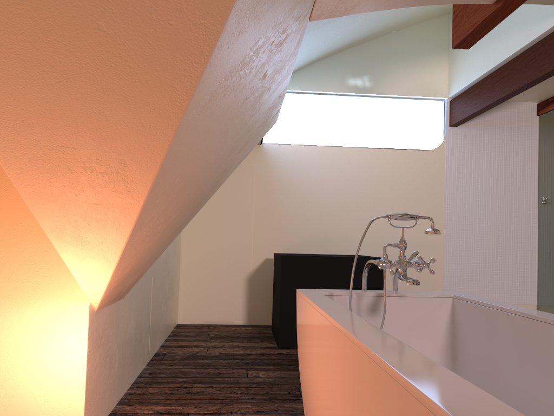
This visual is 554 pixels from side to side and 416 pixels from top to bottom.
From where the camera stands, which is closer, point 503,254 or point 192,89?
point 192,89

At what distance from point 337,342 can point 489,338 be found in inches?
34.0

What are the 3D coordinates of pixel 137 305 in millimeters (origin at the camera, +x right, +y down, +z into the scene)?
(-860, 481, 2959)

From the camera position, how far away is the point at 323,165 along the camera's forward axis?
5163mm

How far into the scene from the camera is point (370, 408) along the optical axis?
100cm

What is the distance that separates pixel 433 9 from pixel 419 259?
4136 mm

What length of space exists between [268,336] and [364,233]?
2642 millimetres

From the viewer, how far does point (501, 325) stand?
180cm

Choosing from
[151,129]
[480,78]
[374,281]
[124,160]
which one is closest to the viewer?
[151,129]

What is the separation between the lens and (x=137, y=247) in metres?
1.80

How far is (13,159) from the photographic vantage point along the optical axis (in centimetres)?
120

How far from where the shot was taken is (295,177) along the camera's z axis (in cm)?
513

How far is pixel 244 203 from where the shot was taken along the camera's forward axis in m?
5.07

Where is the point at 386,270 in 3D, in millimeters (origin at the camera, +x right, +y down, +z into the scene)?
(1181, 461, 5167)

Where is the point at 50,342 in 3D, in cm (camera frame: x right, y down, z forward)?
(-94, 47, 198)

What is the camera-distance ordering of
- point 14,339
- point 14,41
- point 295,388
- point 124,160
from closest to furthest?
point 14,41
point 124,160
point 14,339
point 295,388

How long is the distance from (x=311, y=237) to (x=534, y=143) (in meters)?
2.73

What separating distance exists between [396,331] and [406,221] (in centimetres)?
320

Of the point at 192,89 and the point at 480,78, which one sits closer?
the point at 192,89

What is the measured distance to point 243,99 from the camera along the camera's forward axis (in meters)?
1.49

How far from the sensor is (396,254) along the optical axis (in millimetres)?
5178

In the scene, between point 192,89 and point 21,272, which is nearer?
point 192,89

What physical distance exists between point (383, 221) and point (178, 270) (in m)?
2.24
